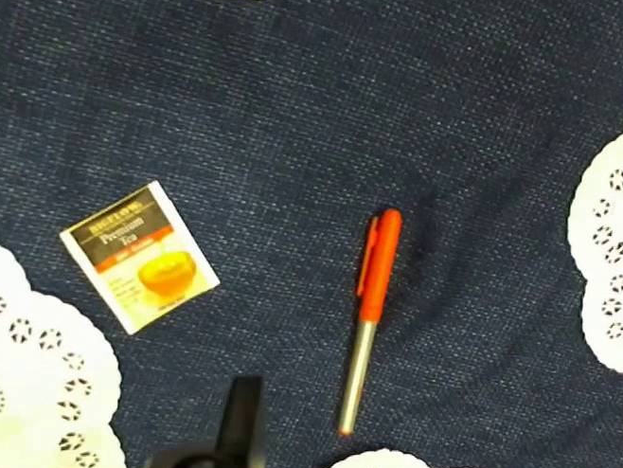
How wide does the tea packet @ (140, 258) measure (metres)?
0.057 m.
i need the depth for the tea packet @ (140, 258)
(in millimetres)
360 mm.
